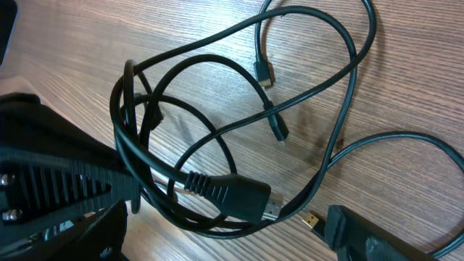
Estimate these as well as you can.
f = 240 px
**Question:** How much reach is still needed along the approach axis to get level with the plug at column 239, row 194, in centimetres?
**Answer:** ~2.3 cm.

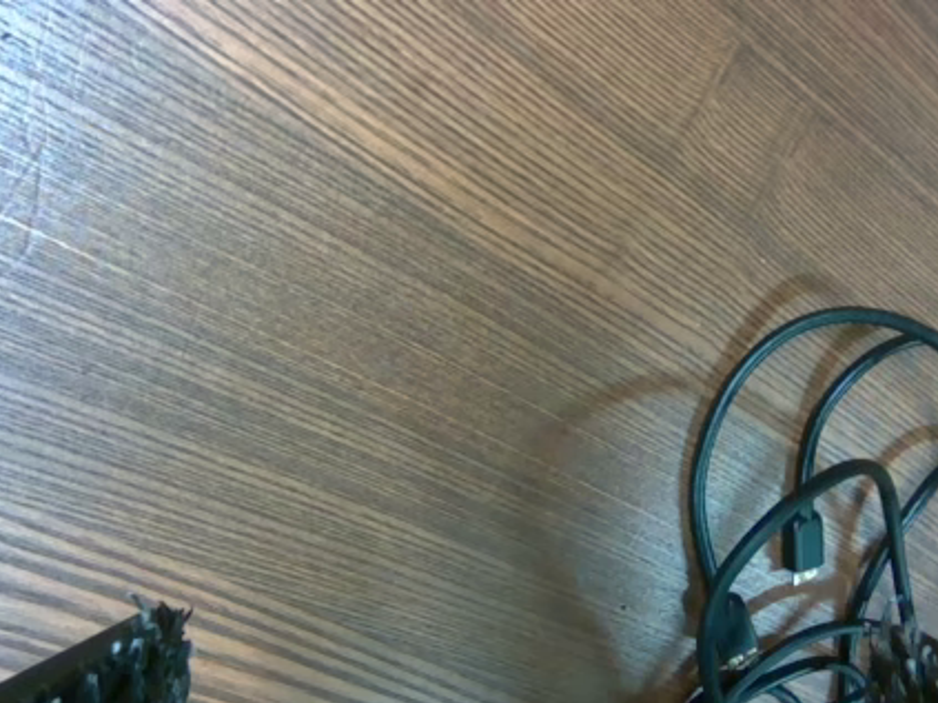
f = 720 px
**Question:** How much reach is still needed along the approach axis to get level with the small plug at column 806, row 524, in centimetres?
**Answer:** ~15.3 cm.

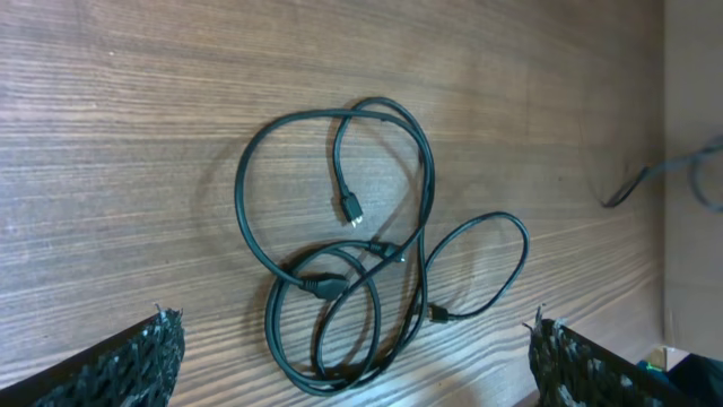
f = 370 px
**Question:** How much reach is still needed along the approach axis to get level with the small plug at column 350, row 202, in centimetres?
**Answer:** ~20.1 cm.

